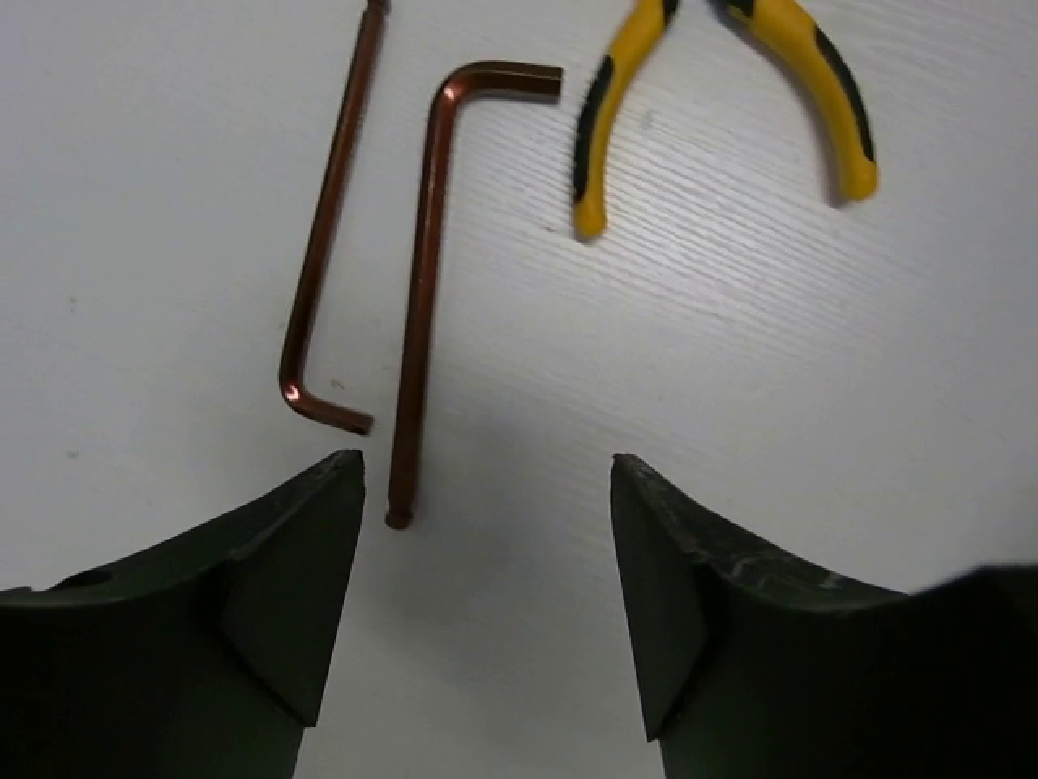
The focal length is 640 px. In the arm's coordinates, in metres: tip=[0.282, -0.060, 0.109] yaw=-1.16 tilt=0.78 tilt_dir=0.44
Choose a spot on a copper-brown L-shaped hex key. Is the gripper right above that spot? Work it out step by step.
Copper-brown L-shaped hex key: pixel (474, 80)
Spot straight below the gripper: (504, 412)
Error right in the image ≈ -0.010 m
Error up in the image ≈ 0.120 m
Image right, in the arm's axes = (cos(yaw), sin(yaw)) = (cos(-1.16), sin(-1.16)) = (0.399, -0.917)
Image up, in the arm's axes = (-sin(yaw), cos(yaw)) = (0.917, 0.399)
Move = error right * image right + error up * image up = -0.010 * (0.399, -0.917) + 0.120 * (0.917, 0.399) = (0.106, 0.057) m
Goal = tip + move = (0.282, -0.060) + (0.106, 0.057) = (0.388, -0.003) m
Distance to move = sqrt(0.106^2 + 0.057^2) = 0.120 m
Lined up (within 0.02 m)? 0.120 >= 0.02, so no
